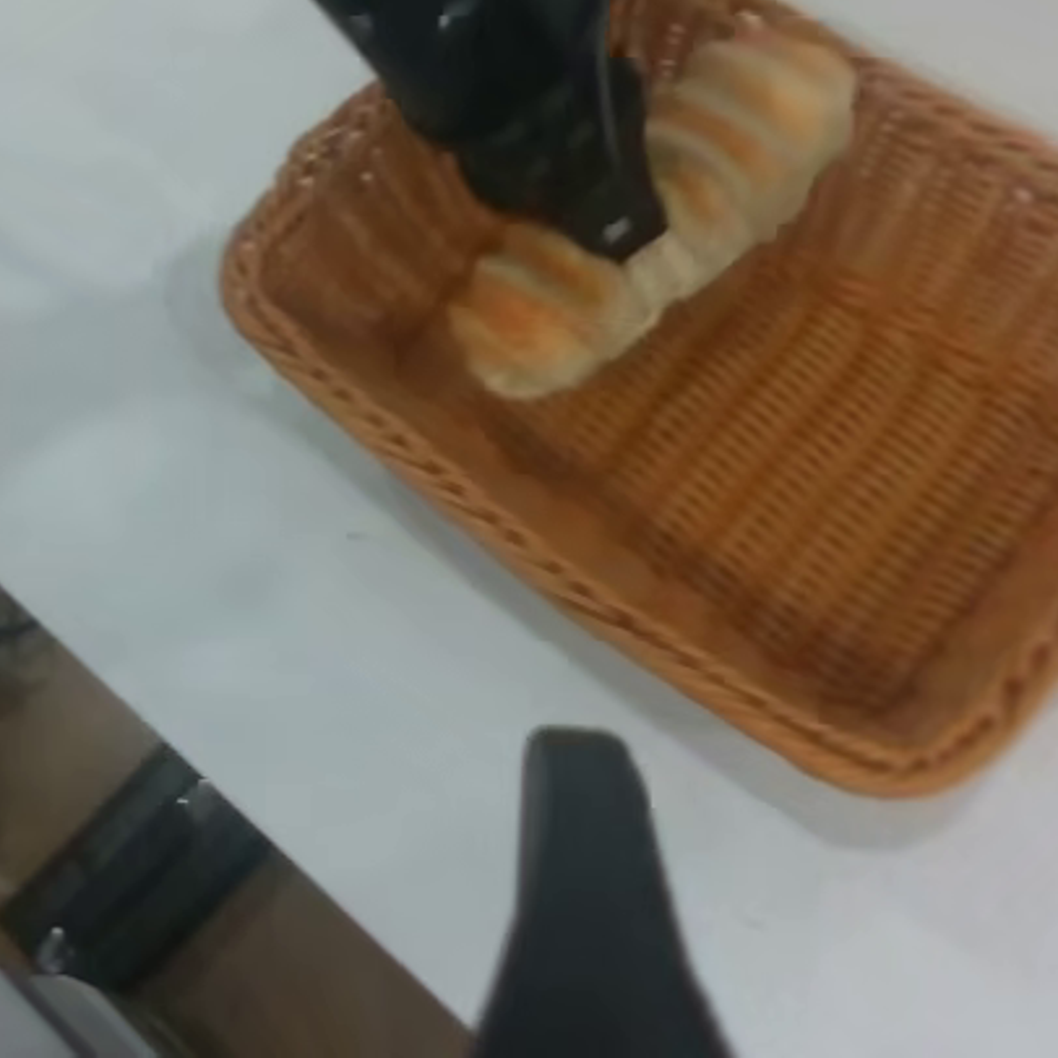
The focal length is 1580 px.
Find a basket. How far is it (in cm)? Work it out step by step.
Pixel: (848, 504)
Edges: (563, 608), (909, 74)
Apparent span = √((909 - 563)² + (608 - 74)²) = 636 px
Physical span ≈ 21.5 cm
Distance from the camera = focal length × physical span / apparent span = 1580 × 21.5 / 636 = 53.4 cm
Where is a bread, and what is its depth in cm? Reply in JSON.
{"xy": [743, 134], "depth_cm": 50.7}
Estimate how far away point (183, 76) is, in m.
0.72
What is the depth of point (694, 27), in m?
0.57
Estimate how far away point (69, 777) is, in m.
1.70
